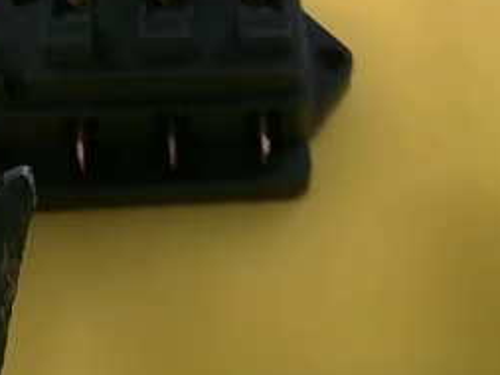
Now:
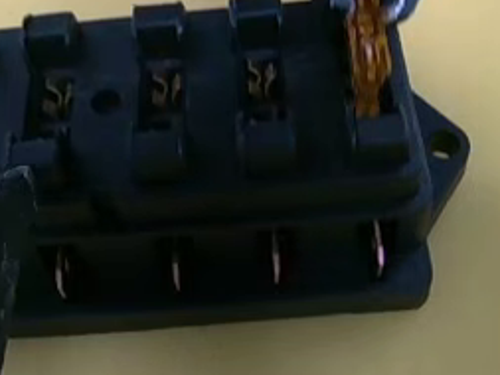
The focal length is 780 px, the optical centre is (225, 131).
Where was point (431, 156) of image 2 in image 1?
[317, 65]
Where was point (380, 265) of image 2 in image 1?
[265, 154]
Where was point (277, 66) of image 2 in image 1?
out of view
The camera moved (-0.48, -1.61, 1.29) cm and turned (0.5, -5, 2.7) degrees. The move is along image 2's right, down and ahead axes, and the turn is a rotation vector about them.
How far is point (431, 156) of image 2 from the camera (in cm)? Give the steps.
In image 1: (317, 65)
Lens distortion: small
Corrected for the turn = (317, 65) rotated by (-0.5, 5, -2.7) degrees = (384, 65)
Shift in y = 65 - 156 = -91 px
Pixels from centre = 65 - 131 = -66 px
Depth = (focal length * move down - pixels from centre * move ahead) / shift = (780 * (-1.61) - (-66) * 1.29) / (-91) = (-1255.8 - (-85.14)) / (-91) = -1170.66 / (-91) = 12.9 cm
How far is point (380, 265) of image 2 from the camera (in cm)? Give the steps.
In image 1: (265, 154)
Lens distortion: small
Corrected for the turn = (265, 154) rotated by (-0.5, 5, -2.7) degrees = (335, 157)
Shift in y = 157 - 265 = -108 px
Pixels from centre = 157 - 131 = 26 px
Depth = (focal length * move down - pixels from centre * move ahead) / shift = (780 * (-1.61) - 26 * 1.29) / (-108) = (-1255.8 - 33.54) / (-108) = -1289.34 / (-108) = 11.9 cm
